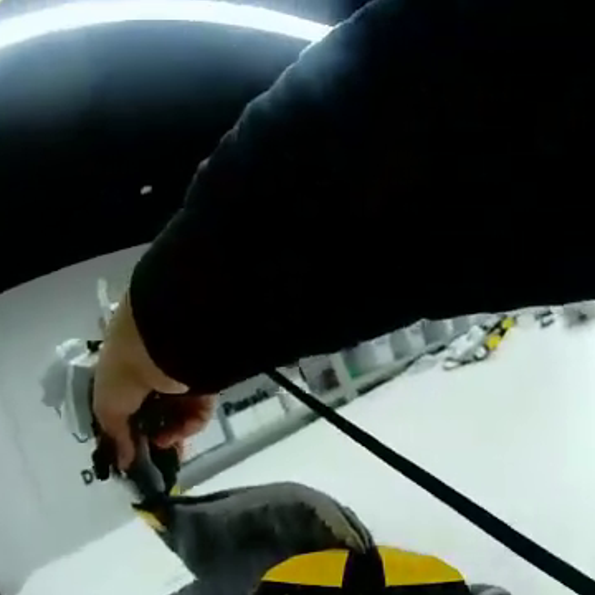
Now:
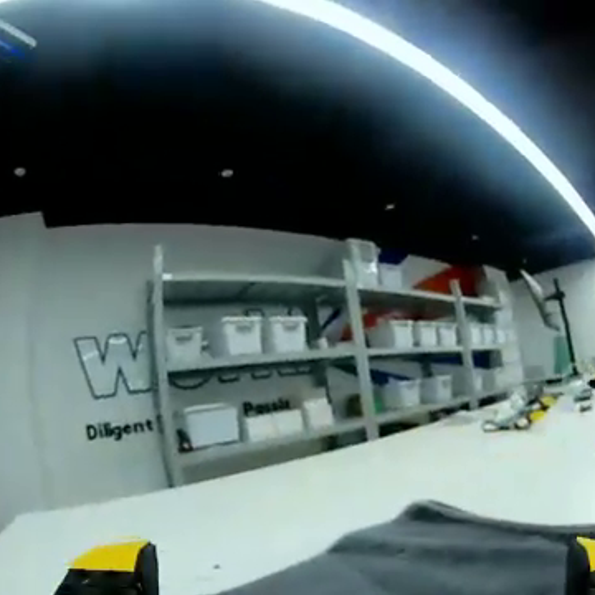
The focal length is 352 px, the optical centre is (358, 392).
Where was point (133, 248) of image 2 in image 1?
[76, 289]
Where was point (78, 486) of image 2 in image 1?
[90, 531]
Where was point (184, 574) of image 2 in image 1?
[157, 580]
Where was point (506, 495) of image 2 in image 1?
[455, 431]
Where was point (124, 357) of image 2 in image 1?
hidden
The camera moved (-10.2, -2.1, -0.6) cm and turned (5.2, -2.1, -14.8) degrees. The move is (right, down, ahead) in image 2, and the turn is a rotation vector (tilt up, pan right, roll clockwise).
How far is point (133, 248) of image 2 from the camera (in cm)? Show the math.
Match in image 1: (76, 289)
Lens distortion: too large to triangulate
Depth by eye ≈ 227.4 cm
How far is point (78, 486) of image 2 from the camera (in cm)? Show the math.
Match in image 1: (90, 531)
Lens distortion: too large to triangulate
Depth by eye ≈ 185.8 cm
